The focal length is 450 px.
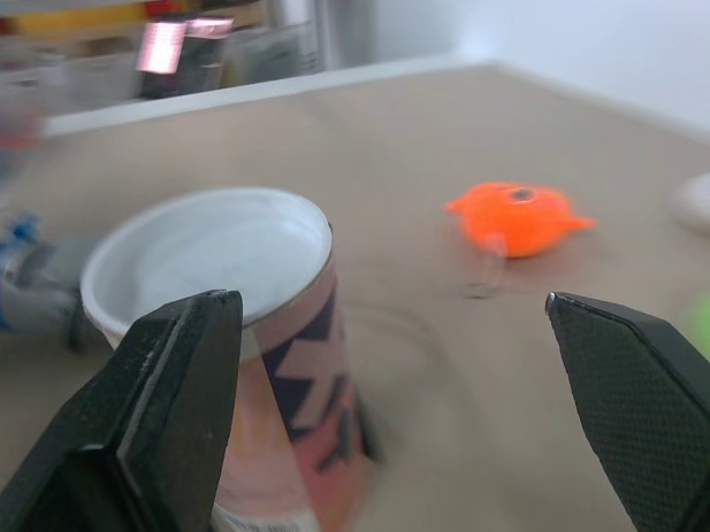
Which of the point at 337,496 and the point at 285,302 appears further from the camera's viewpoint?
the point at 337,496

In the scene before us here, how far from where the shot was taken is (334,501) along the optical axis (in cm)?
17.7

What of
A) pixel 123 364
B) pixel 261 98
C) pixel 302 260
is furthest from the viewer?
pixel 261 98

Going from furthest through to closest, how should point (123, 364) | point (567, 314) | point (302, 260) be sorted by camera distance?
point (302, 260) > point (567, 314) > point (123, 364)

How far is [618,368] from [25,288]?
0.294m

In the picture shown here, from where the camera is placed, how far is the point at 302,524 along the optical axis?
0.170m

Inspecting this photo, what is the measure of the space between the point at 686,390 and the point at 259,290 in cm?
9.6

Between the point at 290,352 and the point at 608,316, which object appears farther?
the point at 290,352

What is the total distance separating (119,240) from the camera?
13.5 cm

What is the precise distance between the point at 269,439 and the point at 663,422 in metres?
0.106

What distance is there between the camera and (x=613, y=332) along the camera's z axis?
0.078m

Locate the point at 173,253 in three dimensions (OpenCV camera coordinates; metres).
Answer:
(-0.057, -0.004, 0.140)

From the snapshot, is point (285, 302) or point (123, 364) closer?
point (123, 364)

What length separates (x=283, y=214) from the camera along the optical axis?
15.0cm

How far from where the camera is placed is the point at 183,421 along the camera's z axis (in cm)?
6.3

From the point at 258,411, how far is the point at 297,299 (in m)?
0.036

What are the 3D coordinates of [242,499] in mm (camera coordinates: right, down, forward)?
(-39, 80, 152)

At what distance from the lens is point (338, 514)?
0.185m

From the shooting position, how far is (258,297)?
124 millimetres

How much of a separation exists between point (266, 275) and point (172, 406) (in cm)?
7.1

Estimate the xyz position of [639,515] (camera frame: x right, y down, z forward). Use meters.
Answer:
(0.045, 0.039, 0.070)

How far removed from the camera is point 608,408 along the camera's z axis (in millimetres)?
79

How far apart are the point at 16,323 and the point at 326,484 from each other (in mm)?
218
